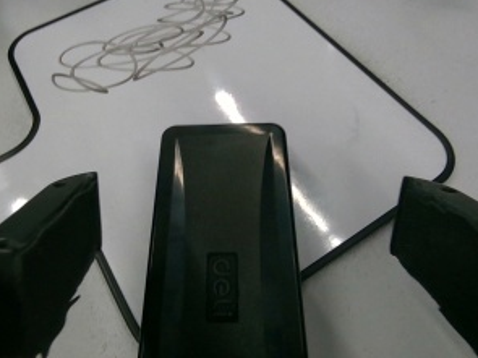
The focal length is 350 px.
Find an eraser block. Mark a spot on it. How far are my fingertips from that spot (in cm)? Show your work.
Where the fingertips would meet: pixel (237, 184), depth ≈ 11.2 cm
Eraser block: pixel (224, 237), depth ≈ 11.8 cm
Forward = object depth − fingertip depth = 11.8 − 11.2 = 0.6 cm
Right of the fingertips ≈ -0.4 cm
Down from the fingertips ≈ 1.8 cm
Total distance = √(forward² + right² + down²) = √(0.6² + (-0.4)² + 1.8²) = 1.9 cm
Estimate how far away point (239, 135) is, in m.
0.136
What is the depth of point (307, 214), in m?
0.149
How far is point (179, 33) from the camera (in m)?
0.208
